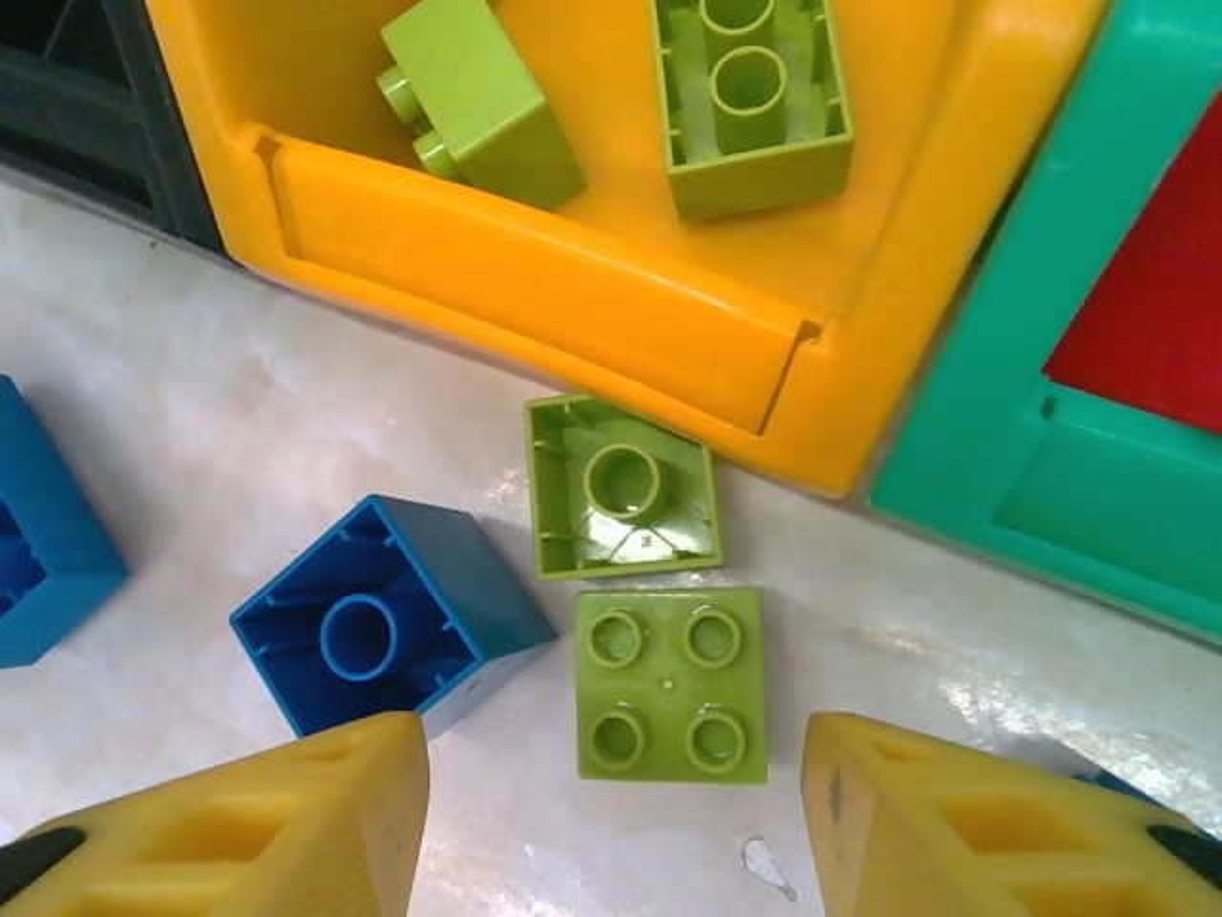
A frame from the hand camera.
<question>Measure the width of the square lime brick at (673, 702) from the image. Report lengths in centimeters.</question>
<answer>3.1</answer>
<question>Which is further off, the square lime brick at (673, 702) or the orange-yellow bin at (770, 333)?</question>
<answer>square lime brick</answer>
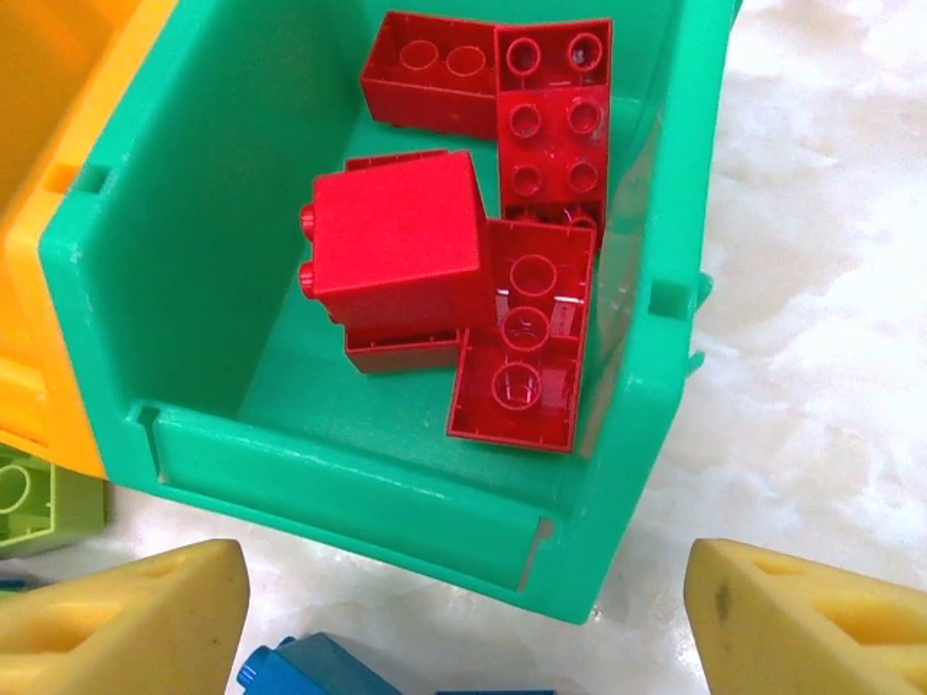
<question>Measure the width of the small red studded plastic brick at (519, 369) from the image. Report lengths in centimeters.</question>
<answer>2.8</answer>
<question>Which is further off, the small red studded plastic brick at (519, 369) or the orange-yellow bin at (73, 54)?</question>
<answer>orange-yellow bin</answer>
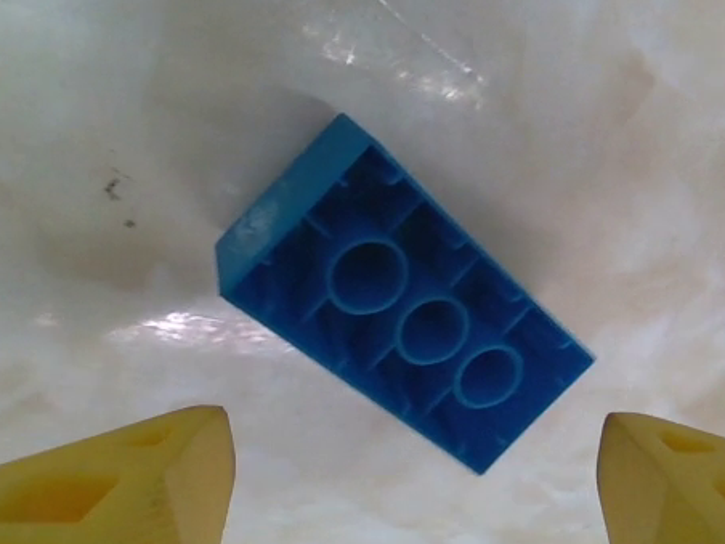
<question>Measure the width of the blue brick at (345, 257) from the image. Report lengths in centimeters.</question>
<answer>3.1</answer>
